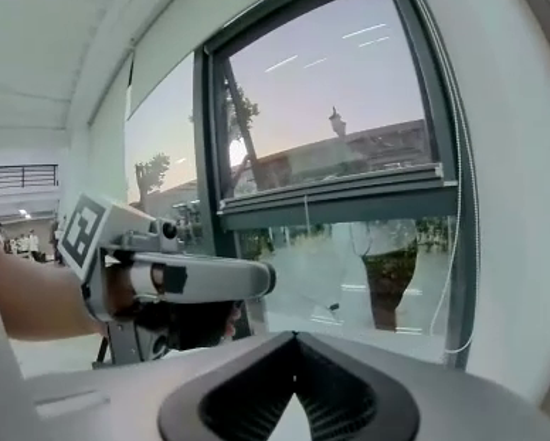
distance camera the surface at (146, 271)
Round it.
6 in
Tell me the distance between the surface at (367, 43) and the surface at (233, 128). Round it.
23 in
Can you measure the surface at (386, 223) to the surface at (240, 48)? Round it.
36 in
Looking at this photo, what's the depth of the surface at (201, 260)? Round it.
6 in
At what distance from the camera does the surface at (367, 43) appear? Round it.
20 in
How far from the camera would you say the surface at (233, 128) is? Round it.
33 in
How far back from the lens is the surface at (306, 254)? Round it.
31 in
